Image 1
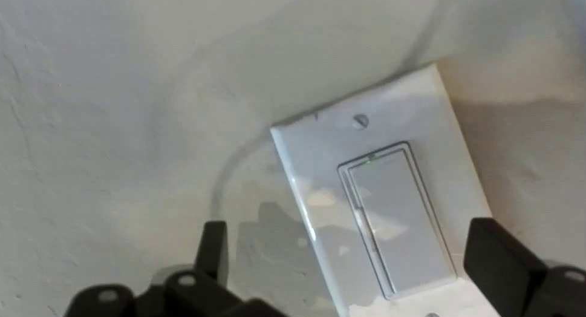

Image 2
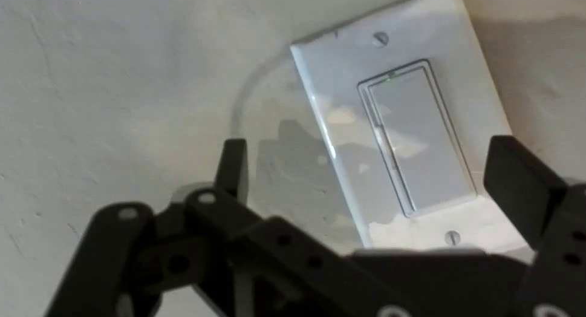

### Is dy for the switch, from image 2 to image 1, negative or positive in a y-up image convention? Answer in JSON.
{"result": "negative"}

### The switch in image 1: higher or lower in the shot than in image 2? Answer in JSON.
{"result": "lower"}

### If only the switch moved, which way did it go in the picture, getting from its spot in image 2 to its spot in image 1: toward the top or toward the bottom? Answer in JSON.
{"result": "toward the bottom"}

